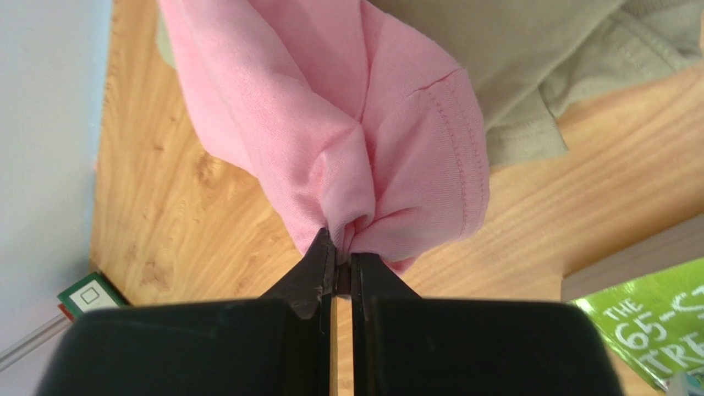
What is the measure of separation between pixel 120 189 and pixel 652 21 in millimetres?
568

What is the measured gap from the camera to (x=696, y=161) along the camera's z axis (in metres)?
0.168

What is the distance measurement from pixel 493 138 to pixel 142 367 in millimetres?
193

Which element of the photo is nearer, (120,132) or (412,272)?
(412,272)

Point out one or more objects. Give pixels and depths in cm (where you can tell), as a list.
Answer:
- pink tee (331, 124)
- khaki tee (512, 49): 16.0 cm

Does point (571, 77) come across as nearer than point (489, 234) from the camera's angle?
Yes

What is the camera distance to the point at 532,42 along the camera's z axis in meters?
0.155

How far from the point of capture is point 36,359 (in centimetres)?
81.9

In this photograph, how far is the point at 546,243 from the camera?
0.731 ft

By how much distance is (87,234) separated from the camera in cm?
64.4

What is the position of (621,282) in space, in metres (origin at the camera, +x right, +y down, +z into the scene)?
(0.144, 0.045, 0.185)

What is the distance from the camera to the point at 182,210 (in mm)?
432

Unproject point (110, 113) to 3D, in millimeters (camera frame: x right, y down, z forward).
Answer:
(-277, -98, 411)

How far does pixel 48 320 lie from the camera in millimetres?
833

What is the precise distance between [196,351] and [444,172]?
0.358 feet

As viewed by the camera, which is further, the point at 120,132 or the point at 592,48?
the point at 120,132

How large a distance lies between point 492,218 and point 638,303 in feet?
0.283

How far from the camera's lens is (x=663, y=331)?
0.606ft
